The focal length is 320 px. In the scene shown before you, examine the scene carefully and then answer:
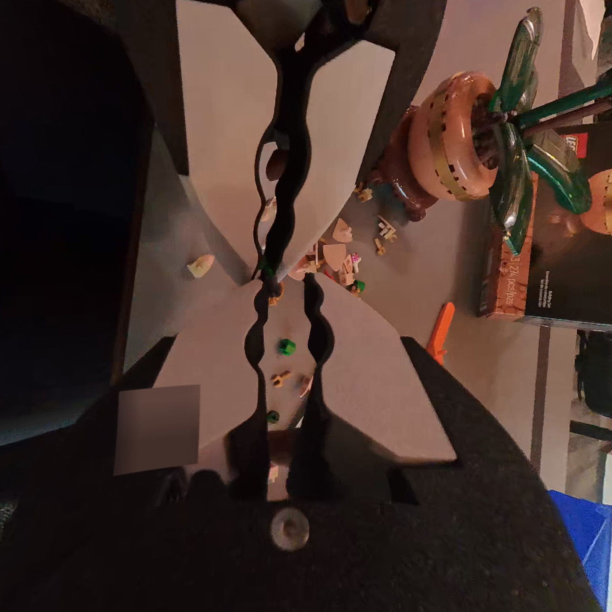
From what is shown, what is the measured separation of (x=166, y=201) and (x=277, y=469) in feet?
0.573

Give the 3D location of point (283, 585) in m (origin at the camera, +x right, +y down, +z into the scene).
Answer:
(-0.003, 0.038, 0.043)

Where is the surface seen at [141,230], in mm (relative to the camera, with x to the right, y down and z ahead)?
(-82, -38, 156)

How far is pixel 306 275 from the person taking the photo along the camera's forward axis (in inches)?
5.50

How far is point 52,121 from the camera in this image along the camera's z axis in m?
0.233

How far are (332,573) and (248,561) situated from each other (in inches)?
0.47

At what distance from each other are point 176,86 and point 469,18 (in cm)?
41.3

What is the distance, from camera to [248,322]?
0.320 feet

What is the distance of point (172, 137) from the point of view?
0.292 ft

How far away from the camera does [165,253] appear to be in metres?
0.163

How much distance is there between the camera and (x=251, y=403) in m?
0.073

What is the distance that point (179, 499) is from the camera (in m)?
0.061

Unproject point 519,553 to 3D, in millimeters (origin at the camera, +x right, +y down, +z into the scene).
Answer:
(33, 38, 51)

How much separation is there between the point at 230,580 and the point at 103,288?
0.909 ft

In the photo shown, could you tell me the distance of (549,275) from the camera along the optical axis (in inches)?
12.24

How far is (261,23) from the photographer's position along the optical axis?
9.8 centimetres

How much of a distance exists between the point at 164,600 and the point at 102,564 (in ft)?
0.035
